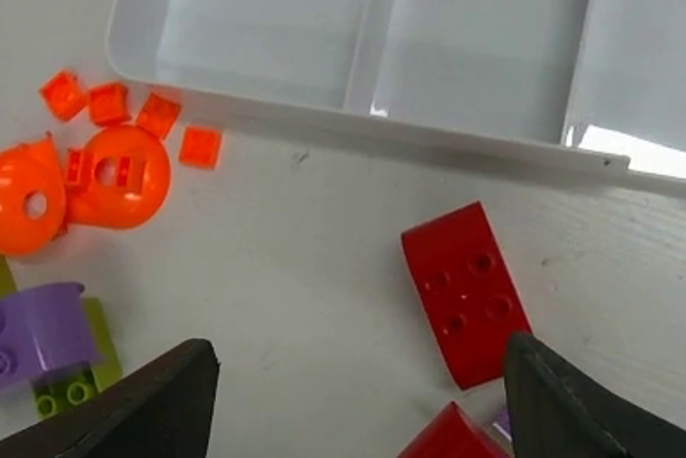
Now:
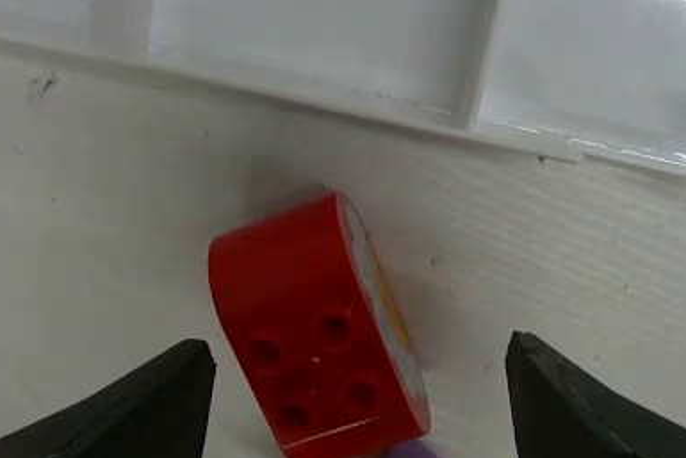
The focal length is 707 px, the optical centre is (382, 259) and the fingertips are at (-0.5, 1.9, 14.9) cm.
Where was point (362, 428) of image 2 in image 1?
[499, 339]
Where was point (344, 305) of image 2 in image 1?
[486, 249]
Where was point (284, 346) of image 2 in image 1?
[449, 274]
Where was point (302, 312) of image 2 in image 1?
[460, 254]
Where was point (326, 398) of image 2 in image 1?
[476, 308]
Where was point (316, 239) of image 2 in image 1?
[469, 219]
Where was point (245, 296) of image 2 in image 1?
[426, 247]
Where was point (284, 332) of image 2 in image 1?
[449, 266]
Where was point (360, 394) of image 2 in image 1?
[498, 306]
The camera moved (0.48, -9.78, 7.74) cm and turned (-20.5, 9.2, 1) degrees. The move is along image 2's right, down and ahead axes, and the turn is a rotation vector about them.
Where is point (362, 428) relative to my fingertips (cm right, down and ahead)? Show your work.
Match in image 1: (499, 339)
Lens distortion: small
With the camera's turn undone = (499, 339) rotated by (20.5, -9.2, -1) degrees = (384, 81)
Disparity in y = 81 - 428 = -347 px
Pixels from centre = 81 - 259 = -178 px
Depth = (focal length * move down - pixels from centre * move ahead) / disparity = (707 * (-9.78) - (-178) * 7.74) / (-347) = (-6914.46 - (-1377.72)) / (-347) = -5536.74 / (-347) = 16.0 cm
Right of the camera = (x - centre x) * depth / focal length = (362 - 382) * 16.0 / 707 = -0.5 cm
Down from the camera = (y - centre y) * depth / focal length = (428 - 259) * 16.0 / 707 = 3.8 cm
From the fingertips = (right, down, depth) - fingertips = (-0.5, 3.8, 16.0) - (-0.5, 1.9, 14.9) = (0.0, 1.9, 1.1) cm
Between the fingers? no
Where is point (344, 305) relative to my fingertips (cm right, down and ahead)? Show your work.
Match in image 1: (486, 249)
Lens distortion: small
With the camera's turn undone = (486, 249) rotated by (20.5, -9.2, -1) degrees = (371, -17)
Disparity in y = -17 - 305 = -322 px
Pixels from centre = -17 - 259 = -276 px
Depth = (focal length * move down - pixels from centre * move ahead) / disparity = (707 * (-9.78) - (-276) * 7.74) / (-322) = (-6914.46 - (-2136.24)) / (-322) = -4778.22 / (-322) = 14.8 cm
Right of the camera = (x - centre x) * depth / focal length = (344 - 382) * 14.8 / 707 = -0.8 cm
Down from the camera = (y - centre y) * depth / focal length = (305 - 259) * 14.8 / 707 = 1.0 cm
From the fingertips = (right, down, depth) - fingertips = (-0.8, 1.0, 14.8) - (-0.5, 1.9, 14.9) = (-0.3, -0.9, -0.1) cm
Between the fingers? maybe
